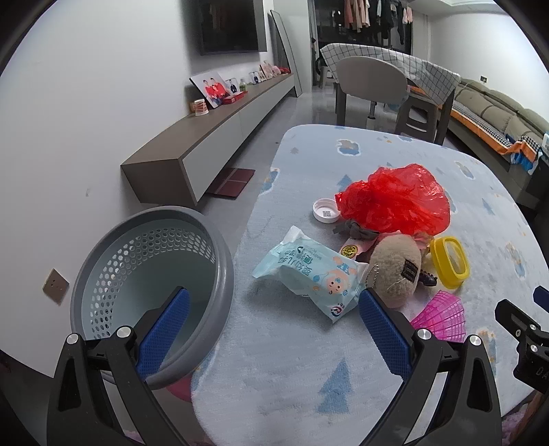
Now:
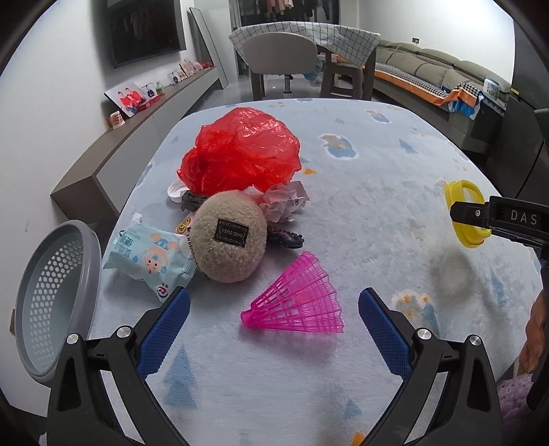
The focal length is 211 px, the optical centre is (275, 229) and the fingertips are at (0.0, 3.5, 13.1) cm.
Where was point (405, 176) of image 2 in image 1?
[487, 236]
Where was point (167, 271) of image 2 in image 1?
[348, 294]
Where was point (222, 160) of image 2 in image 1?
[393, 203]
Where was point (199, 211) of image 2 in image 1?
[384, 247]
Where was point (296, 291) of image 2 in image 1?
[440, 319]
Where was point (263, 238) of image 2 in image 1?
[418, 276]
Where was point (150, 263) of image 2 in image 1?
[332, 285]
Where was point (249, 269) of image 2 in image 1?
[406, 300]
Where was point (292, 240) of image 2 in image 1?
[432, 280]
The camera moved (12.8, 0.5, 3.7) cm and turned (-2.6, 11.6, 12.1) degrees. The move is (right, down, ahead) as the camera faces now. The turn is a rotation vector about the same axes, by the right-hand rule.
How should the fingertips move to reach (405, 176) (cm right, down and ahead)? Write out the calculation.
Match in image 1: (487, 236)
Lens distortion: too large to triangulate
Depth by eye ≈ 26.5 cm
Right of the camera ≈ 19.4 cm
Down from the camera ≈ -7.9 cm
Offset = (right, down, depth) - fingertips = (19.4, -7.9, 26.5) - (0.0, 3.5, 13.1) = (19.4, -11.4, 13.4) cm
Would closing now pinch that exact spot? no
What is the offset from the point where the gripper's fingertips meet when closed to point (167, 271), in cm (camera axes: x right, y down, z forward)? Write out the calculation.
Match in image 1: (348, 294)
Lens distortion: too large to triangulate
Depth by eye ≈ 15.6 cm
Right of the camera ≈ -8.9 cm
Down from the camera ≈ 3.4 cm
Offset = (right, down, depth) - fingertips = (-8.9, 3.4, 15.6) - (0.0, 3.5, 13.1) = (-8.9, -0.1, 2.5) cm
Would closing now pinch that exact spot? no
